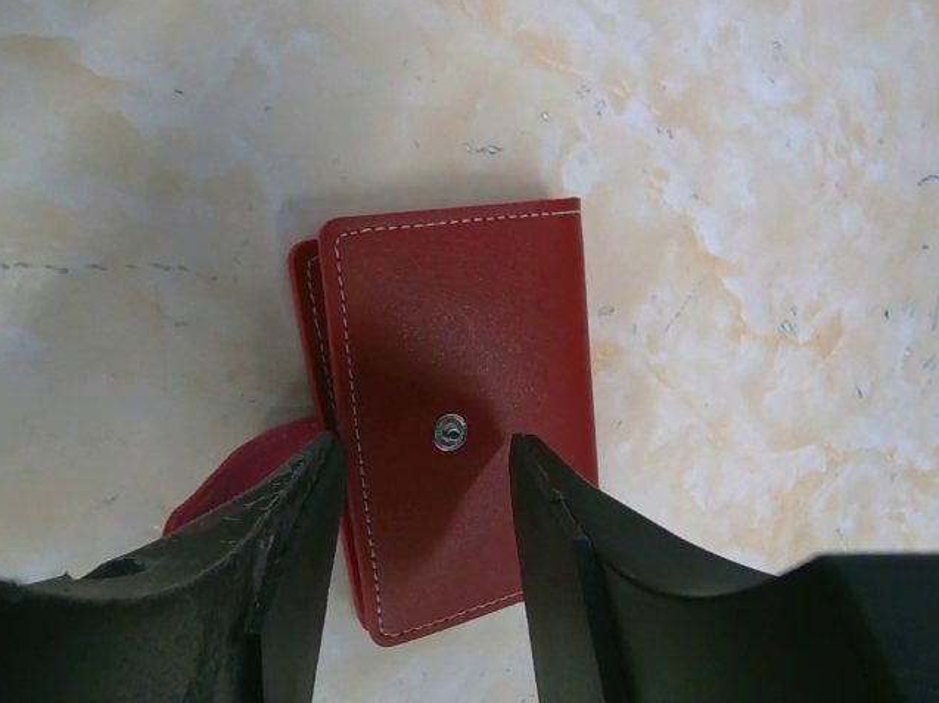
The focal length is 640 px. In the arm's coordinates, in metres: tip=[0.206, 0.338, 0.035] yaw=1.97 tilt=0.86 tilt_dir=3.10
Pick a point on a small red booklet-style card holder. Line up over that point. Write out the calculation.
Small red booklet-style card holder: pixel (460, 364)
Going straight down, the gripper lands at: (424, 440)
Gap right in the picture ≈ 0.009 m
Gap up in the picture ≈ 0.018 m
Picture right, in the arm's axes = (cos(yaw), sin(yaw)) = (cos(1.97), sin(1.97)) = (-0.389, 0.921)
Picture up, in the arm's axes = (-sin(yaw), cos(yaw)) = (-0.921, -0.389)
Move = gap right * picture right + gap up * picture up = 0.009 * (-0.389, 0.921) + 0.018 * (-0.921, -0.389) = (-0.020, 0.001) m
Goal = tip + move = (0.206, 0.338) + (-0.020, 0.001) = (0.186, 0.339) m
Distance to move = sqrt((-0.020)^2 + 0.001^2) = 0.02002 m
Lined up before the move (within 0.02 m)? 0.02002 >= 0.02, so no
